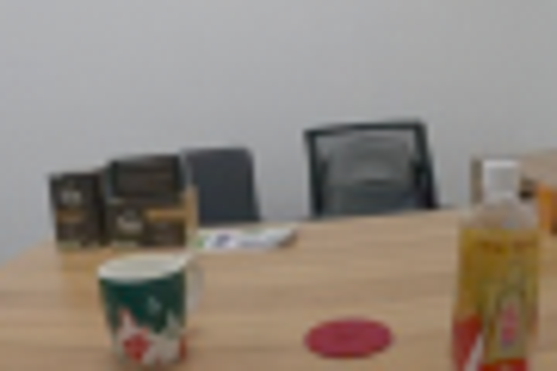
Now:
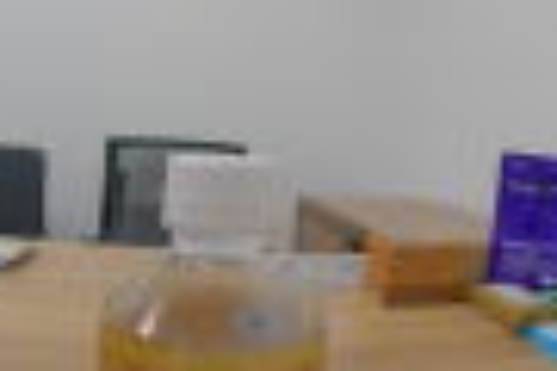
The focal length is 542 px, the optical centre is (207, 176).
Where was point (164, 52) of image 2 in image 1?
[335, 45]
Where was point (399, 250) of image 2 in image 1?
out of view
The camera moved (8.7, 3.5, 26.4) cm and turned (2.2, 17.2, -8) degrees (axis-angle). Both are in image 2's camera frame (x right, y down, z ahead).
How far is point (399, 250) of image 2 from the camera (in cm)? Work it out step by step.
Same point in image 1: out of view, so can't triangulate
Estimated depth ≈ 59.7 cm
